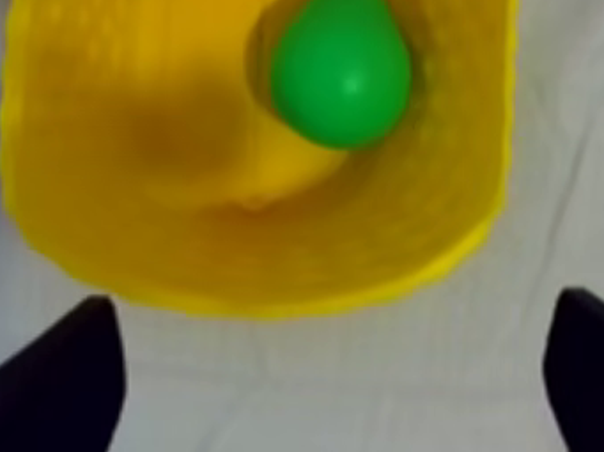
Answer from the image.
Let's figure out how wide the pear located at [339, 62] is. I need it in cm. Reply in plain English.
In reality, the pear located at [339, 62] is 6.1 cm wide.
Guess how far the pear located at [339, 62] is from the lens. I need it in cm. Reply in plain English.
The pear located at [339, 62] appears at a camera distance of 28.8 cm.
